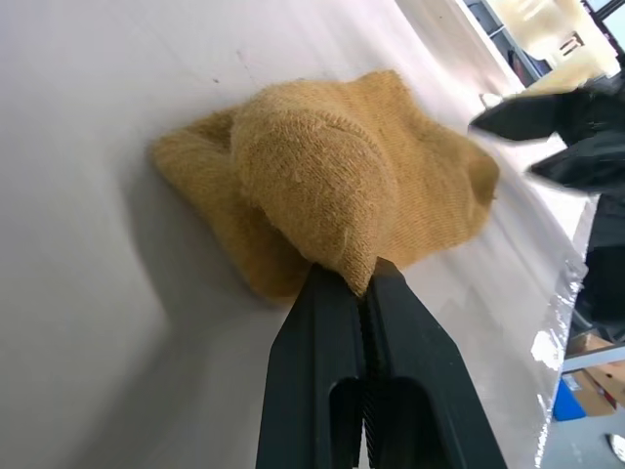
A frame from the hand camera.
camera proximity point <319, 51> vs point <556, 246>:
Point <319, 51>.
point <34, 445> z-depth:
62 mm.
viewer distance to point <32, 276>:
73 mm.
point <139, 354> depth estimate:
78 mm.
